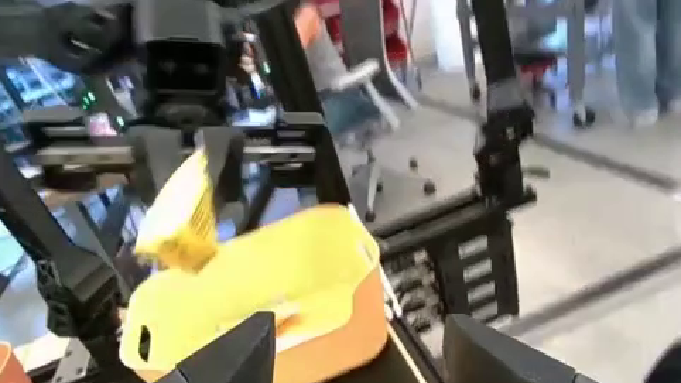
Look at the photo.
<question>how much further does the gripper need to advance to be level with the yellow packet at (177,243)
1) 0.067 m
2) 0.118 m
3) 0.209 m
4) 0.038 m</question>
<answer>2</answer>
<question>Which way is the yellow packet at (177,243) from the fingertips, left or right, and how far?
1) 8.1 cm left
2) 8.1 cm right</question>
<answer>1</answer>
